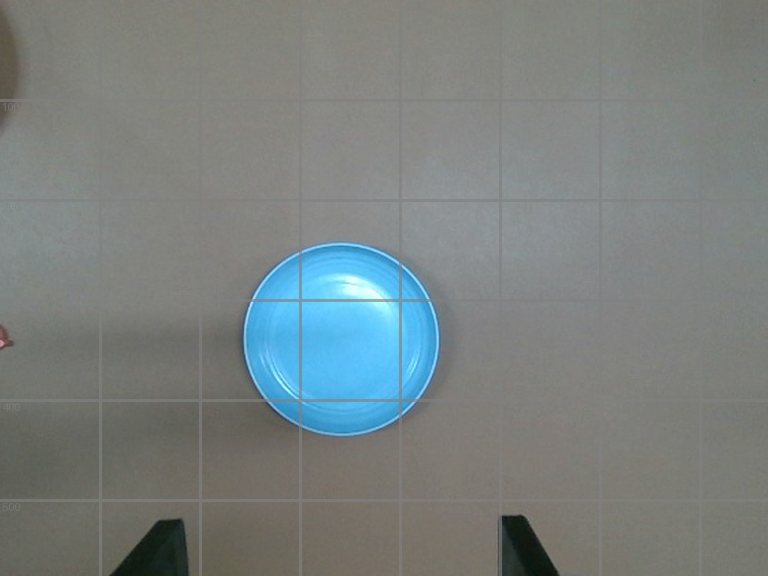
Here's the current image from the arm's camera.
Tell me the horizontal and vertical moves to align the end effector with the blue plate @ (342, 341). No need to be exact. Left: 2 centimeters; up: 0 centimeters
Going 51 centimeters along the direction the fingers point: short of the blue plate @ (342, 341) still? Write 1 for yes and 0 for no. 0
